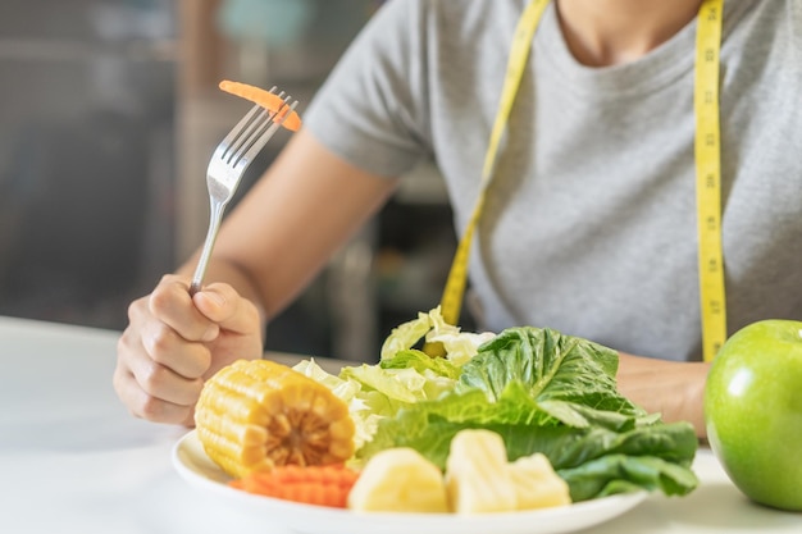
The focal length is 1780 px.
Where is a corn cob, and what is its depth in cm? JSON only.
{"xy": [270, 419], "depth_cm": 79.0}
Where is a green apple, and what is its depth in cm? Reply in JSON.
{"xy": [759, 411], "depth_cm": 79.0}
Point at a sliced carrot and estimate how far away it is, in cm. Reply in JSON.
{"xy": [302, 484], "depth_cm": 74.7}
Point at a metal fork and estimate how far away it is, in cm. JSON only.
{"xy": [236, 167], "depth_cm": 93.1}
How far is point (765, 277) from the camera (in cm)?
121.1
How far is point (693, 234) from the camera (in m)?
1.230
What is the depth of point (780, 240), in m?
1.193
